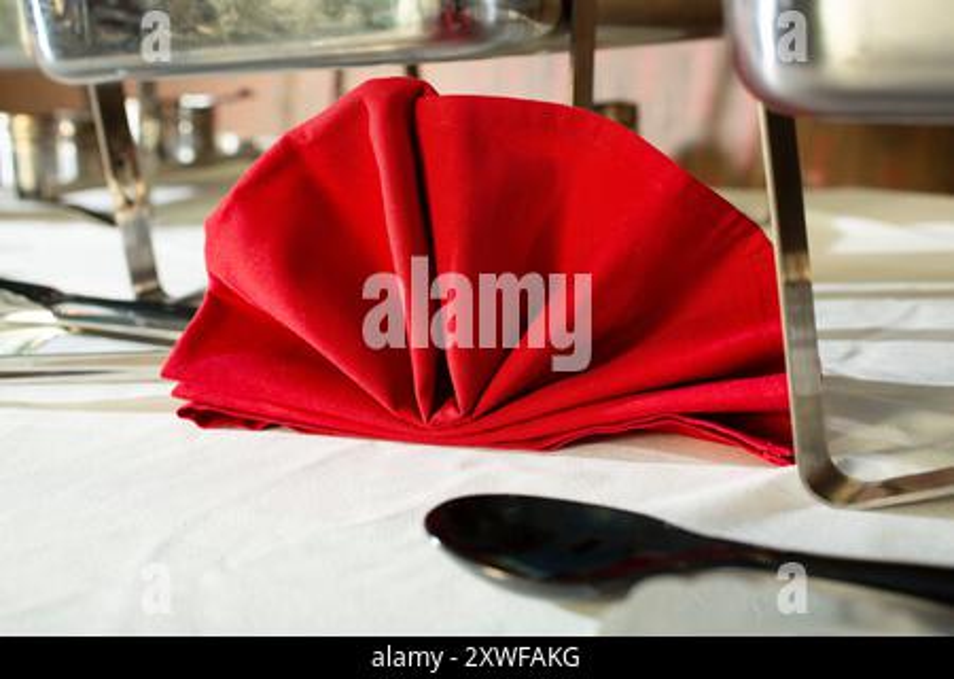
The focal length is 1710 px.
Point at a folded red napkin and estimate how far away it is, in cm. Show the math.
Position in the image: (482, 283)
Edge pixels: (206, 257), (774, 308)
Apparent span = sqrt((774 - 206)**2 + (308 - 257)**2) = 570 px
Actual span ~ 23.5 cm
Distance = focal length * actual span / apparent span = 1710 * 23.5 / 570 = 70.5 cm
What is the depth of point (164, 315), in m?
0.871
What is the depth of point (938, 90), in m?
0.578
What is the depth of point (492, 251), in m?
0.701
